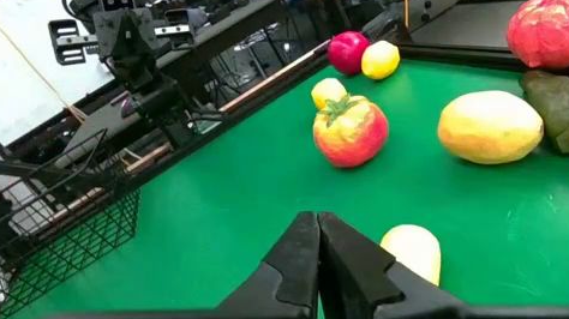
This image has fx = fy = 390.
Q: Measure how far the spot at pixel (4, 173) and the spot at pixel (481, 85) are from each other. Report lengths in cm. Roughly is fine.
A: 73 centimeters.
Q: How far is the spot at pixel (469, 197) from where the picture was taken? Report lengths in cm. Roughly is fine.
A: 30 centimeters.
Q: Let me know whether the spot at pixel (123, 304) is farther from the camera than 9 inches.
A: Yes.
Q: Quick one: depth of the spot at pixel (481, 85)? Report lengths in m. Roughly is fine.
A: 0.43 meters.
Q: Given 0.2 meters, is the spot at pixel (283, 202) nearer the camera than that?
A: No.
